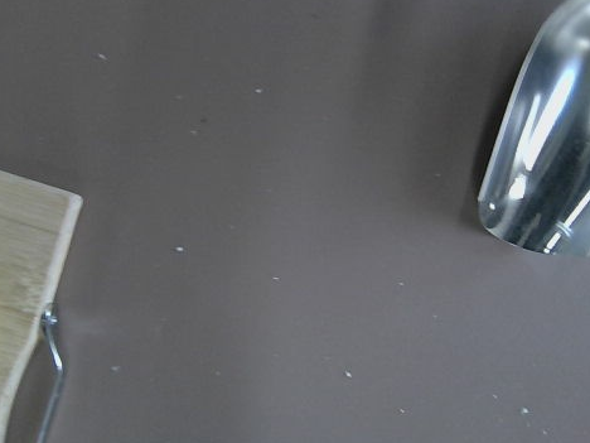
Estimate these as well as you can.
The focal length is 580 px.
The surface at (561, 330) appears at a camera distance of 32.6 cm.
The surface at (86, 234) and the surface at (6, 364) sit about 7.8 cm from each other.
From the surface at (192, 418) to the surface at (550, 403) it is 20.2 cm.
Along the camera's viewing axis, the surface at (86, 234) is 32.1 cm out.
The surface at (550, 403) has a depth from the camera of 33.0 cm.
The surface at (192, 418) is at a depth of 33.1 cm.
